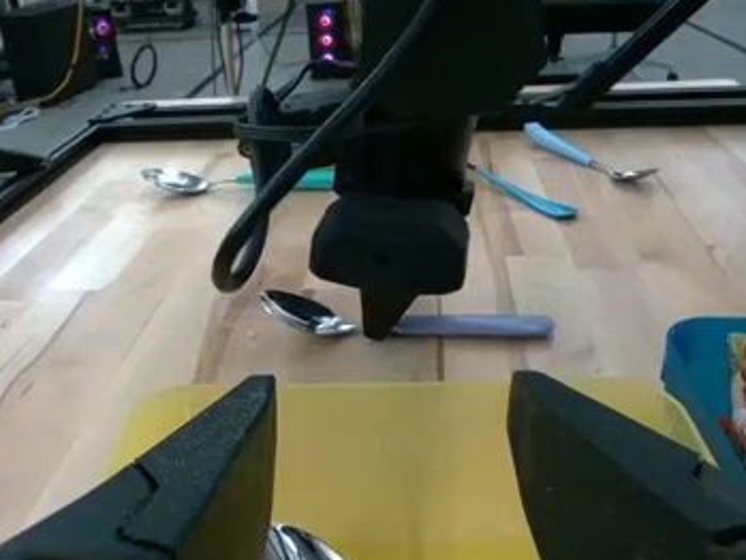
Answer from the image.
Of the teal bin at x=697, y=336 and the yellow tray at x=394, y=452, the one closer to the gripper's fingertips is the yellow tray.
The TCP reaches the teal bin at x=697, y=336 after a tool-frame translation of 5.1 inches right, 2.2 inches down and 5.7 inches forward.
